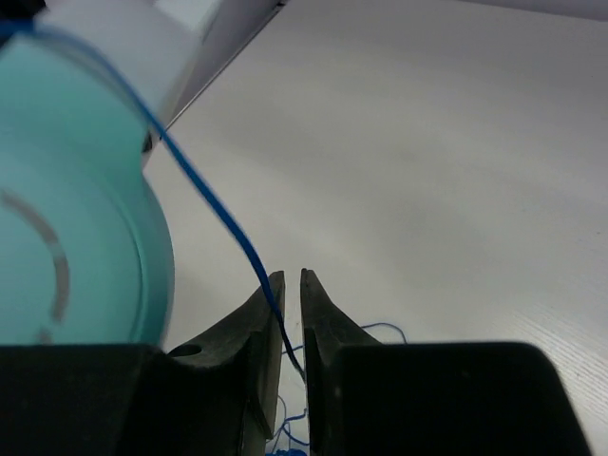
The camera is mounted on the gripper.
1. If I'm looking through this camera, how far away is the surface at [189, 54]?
68.7 cm.
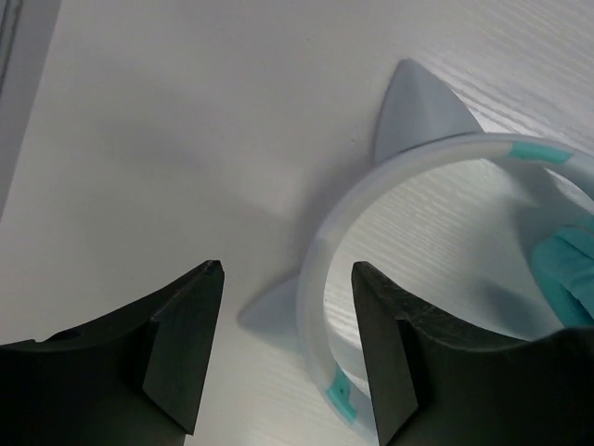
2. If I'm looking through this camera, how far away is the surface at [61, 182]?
19.7 cm.
